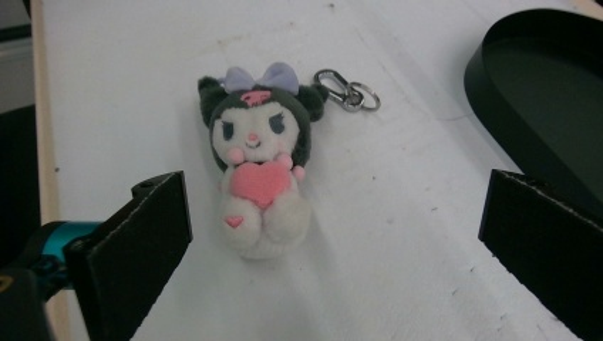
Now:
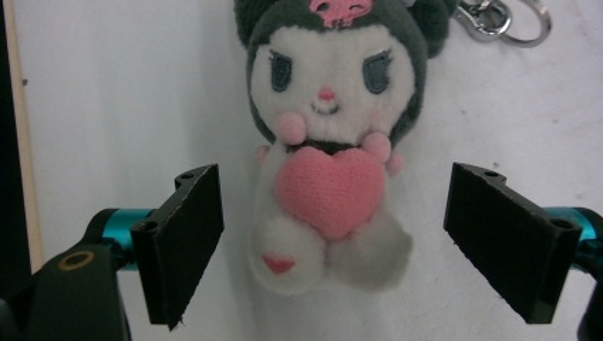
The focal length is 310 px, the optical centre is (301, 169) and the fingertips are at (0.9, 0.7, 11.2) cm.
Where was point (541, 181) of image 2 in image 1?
[403, 184]
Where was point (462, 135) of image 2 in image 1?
[350, 164]
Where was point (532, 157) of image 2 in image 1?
[395, 170]
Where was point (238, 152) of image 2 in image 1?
[206, 194]
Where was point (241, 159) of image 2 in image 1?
[208, 198]
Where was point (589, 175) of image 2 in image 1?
[430, 176]
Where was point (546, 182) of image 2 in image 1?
[407, 184]
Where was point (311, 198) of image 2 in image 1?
[248, 183]
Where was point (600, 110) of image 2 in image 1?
[428, 139]
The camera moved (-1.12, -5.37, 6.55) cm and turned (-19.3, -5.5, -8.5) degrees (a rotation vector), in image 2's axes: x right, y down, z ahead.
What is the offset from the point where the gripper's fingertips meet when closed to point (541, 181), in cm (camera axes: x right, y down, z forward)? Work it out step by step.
Match in image 1: (403, 184)
Lens distortion: small
Corrected for the turn = (403, 184) rotated by (19.3, 5.5, 8.5) degrees = (446, 95)
Disparity in x = 446 − 541 = -95 px
Pixels from centre = 446 − 301 = 145 px
Depth = (focal length × move right − pixels from centre × move ahead) / disparity = (310 × (-1.12) − 145 × 6.55) / (-95) = (-347.2 − 949.75) / (-95) = -1296.95 / (-95) = 13.7 cm
Right of the camera = (x − centre x) × depth / focal length = (541 − 301) × 13.7 / 310 = 10.6 cm
Down from the camera = (y − centre y) × depth / focal length = (181 − 169) × 13.7 / 310 = 0.5 cm
Offset = (right, down, depth) − fingertips = (10.6, 0.5, 13.7) − (0.9, 0.7, 11.2) = (9.7, -0.2, 2.5) cm
If I closed now, would that point be between the fingertips? no
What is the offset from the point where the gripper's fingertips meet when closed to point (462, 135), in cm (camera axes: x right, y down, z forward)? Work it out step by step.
Match in image 1: (350, 164)
Lens distortion: small
Corrected for the turn = (350, 164) rotated by (19.3, 5.5, 8.5) degrees = (394, 64)
Disparity in y = 64 − 135 = -71 px
Pixels from centre = 64 − 169 = -105 px
Depth = (focal length × move down − pixels from centre × move ahead) / disparity = (310 × (-5.37) − (-105) × 6.55) / (-71) = (-1664.7 − (-687.75)) / (-71) = -976.95 / (-71) = 13.8 cm
Right of the camera = (x − centre x) × depth / focal length = (462 − 301) × 13.8 / 310 = 7.2 cm
Down from the camera = (y − centre y) × depth / focal length = (135 − 169) × 13.8 / 310 = -1.5 cm
Offset = (right, down, depth) − fingertips = (7.2, -1.5, 13.8) − (0.9, 0.7, 11.2) = (6.3, -2.2, 2.6) cm
If I closed now, would that point be between the fingertips? no
